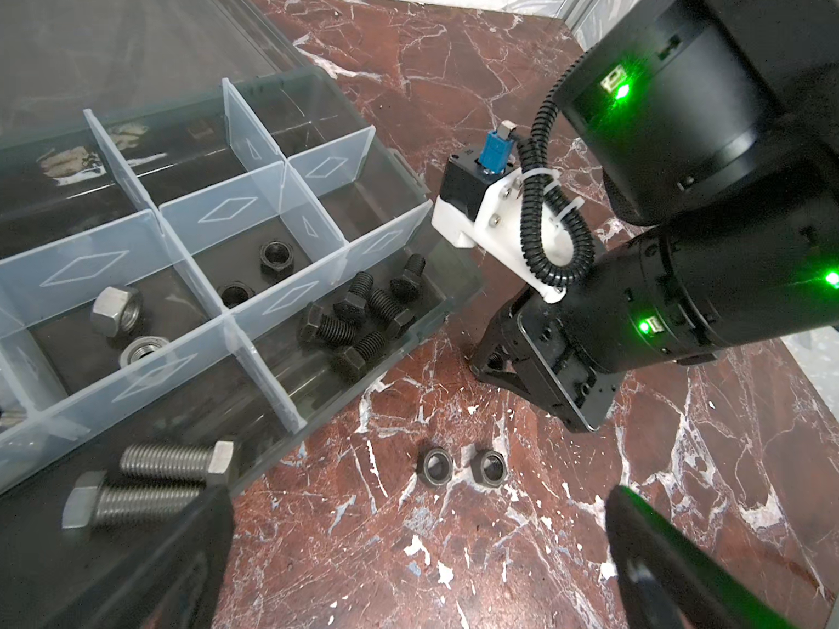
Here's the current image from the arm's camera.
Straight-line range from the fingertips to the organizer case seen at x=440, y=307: 0.147 metres.
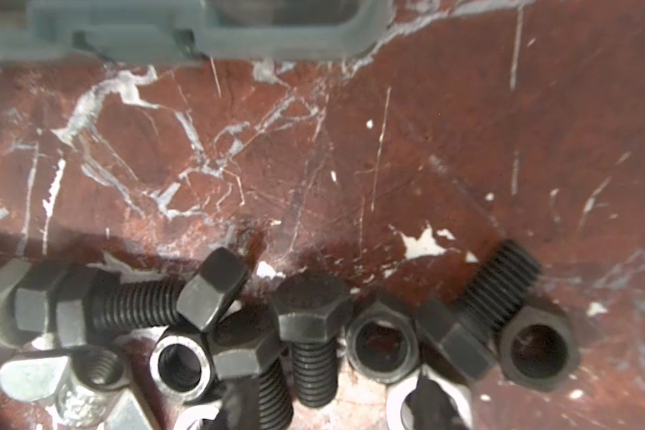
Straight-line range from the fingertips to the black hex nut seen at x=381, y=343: 0.035 metres.
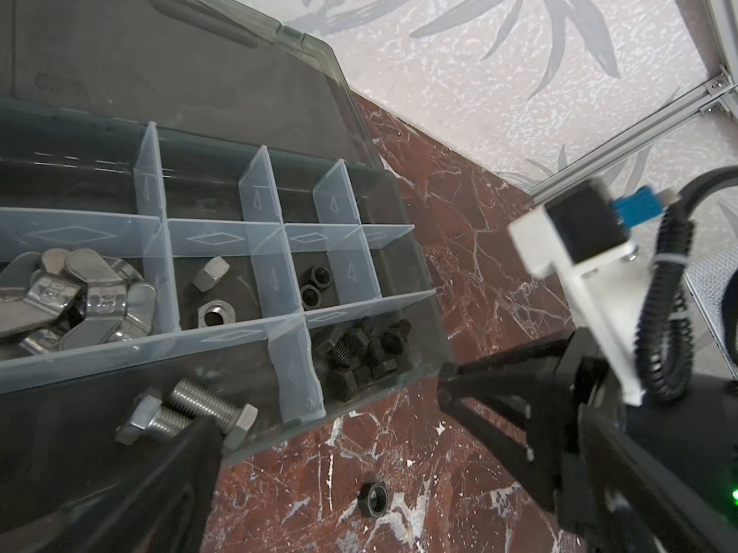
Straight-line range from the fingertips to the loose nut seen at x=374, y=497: 0.234 metres.
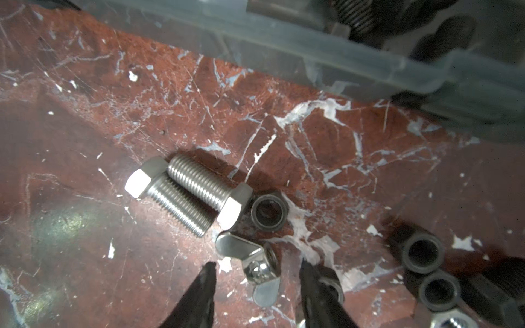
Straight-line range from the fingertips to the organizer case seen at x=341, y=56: 0.094 metres.
